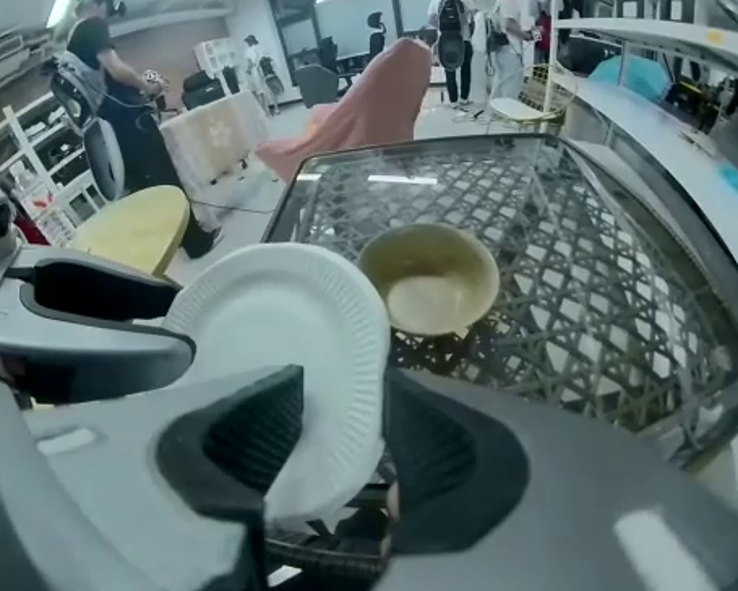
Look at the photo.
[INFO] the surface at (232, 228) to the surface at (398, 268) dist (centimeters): 170.1
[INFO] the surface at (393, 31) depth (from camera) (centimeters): 294.8
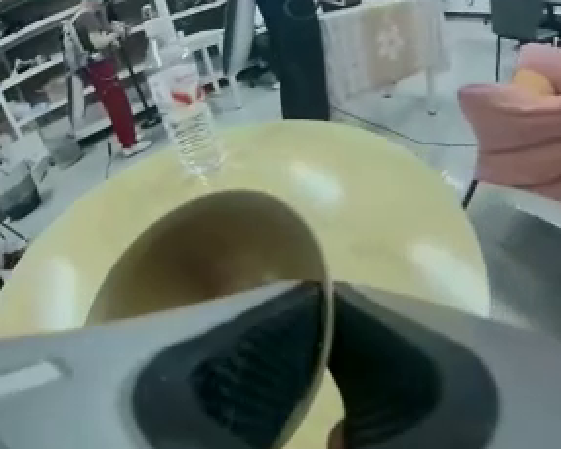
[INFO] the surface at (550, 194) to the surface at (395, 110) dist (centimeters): 146.0
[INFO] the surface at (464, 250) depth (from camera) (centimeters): 23.1
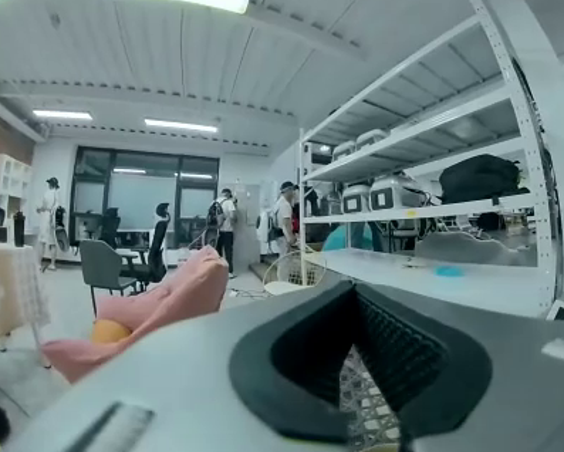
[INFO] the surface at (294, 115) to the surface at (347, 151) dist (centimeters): 235.6
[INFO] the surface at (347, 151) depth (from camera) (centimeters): 172.9
